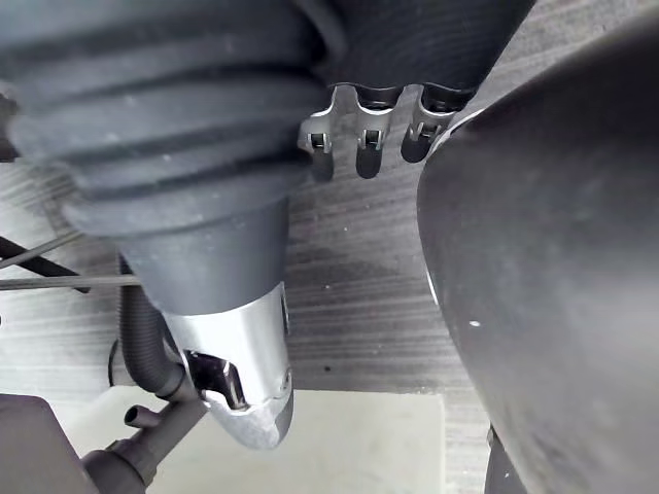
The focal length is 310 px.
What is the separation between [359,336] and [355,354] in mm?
45

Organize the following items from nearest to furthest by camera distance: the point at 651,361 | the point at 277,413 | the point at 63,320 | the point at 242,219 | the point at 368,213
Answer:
the point at 651,361 → the point at 242,219 → the point at 277,413 → the point at 368,213 → the point at 63,320

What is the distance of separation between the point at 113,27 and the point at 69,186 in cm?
91.8

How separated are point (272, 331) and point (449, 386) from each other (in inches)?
25.62

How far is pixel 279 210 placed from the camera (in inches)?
2.40

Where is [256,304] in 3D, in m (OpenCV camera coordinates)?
(-0.012, 0.009, 0.061)

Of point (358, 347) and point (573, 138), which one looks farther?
point (358, 347)

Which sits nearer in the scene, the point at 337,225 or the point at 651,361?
the point at 651,361

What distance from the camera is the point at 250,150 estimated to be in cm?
4.9

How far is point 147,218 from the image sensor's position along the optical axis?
4.6 cm

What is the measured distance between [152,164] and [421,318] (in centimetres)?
61.1

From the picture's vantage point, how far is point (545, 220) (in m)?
0.04

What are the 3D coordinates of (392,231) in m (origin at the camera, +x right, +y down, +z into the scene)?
(0.132, -0.051, 0.569)

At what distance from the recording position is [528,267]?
0.149ft

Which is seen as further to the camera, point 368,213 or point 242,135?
point 368,213

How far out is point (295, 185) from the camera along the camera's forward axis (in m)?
0.06

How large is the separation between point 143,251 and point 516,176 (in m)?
0.06

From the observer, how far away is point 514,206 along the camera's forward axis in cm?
4.8

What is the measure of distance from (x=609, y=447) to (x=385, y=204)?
540mm

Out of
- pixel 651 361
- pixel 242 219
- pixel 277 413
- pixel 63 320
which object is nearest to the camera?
pixel 651 361

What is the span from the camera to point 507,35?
0.08 metres

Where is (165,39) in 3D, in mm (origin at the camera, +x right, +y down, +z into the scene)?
(-18, -25, 35)

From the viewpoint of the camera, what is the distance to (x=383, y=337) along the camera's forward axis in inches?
24.97
